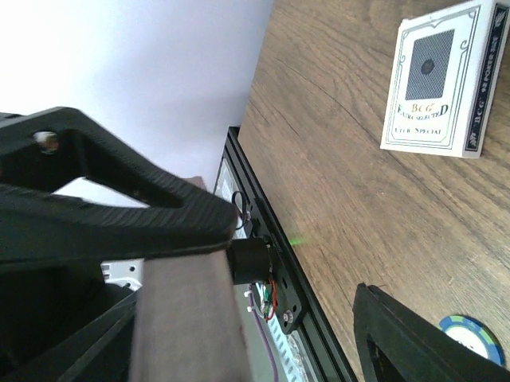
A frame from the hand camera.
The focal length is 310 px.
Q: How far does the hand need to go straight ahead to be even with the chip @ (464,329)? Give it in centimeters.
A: 6.9cm
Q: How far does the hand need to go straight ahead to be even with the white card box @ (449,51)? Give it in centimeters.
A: 13.6cm
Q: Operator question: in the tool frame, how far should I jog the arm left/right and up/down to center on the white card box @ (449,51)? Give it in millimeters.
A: 116mm to the right; 69mm up
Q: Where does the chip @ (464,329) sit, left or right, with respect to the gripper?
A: right
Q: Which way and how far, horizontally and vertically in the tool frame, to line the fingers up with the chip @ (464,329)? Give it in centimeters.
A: 13.1cm to the right; 9.0cm down
